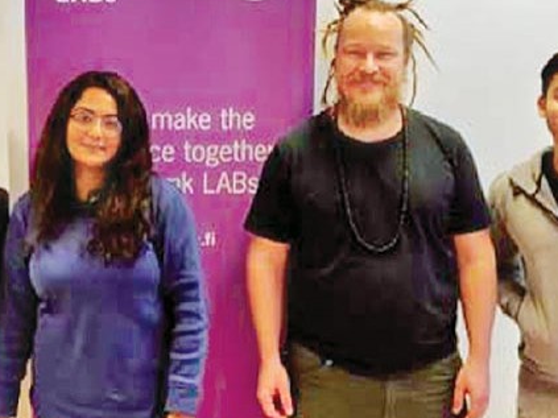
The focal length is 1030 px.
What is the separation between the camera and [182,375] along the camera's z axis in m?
2.24

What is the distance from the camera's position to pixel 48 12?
2291mm

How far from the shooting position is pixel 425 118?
2.35 metres

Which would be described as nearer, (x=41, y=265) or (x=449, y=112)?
(x=41, y=265)

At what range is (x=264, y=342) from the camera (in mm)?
2317

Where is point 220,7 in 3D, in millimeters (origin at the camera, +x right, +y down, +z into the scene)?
(-133, -463, 2364)

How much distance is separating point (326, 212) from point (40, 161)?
64cm

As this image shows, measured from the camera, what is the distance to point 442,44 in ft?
10.0

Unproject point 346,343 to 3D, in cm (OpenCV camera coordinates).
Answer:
(14, 29, 226)

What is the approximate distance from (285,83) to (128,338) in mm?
698

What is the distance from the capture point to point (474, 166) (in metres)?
2.34

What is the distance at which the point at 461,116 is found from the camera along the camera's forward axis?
10.1 ft

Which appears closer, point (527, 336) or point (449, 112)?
point (527, 336)

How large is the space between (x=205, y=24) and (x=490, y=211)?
2.54 feet

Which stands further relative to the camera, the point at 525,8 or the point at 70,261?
the point at 525,8

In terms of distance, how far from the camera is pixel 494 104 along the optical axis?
3.10 metres

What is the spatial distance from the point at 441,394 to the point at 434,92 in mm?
1055

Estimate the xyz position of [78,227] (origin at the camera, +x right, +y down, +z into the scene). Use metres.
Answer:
(-0.43, 0.04, 2.19)

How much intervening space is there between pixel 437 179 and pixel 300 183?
29 cm

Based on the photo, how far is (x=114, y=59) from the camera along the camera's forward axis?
2.33 m

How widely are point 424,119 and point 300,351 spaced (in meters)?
0.58
